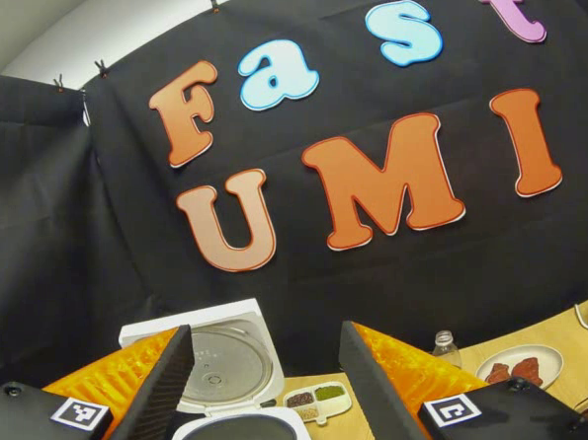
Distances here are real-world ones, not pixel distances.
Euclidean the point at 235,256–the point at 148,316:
482 millimetres
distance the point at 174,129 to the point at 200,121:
102 millimetres
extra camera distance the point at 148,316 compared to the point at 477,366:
446 millimetres
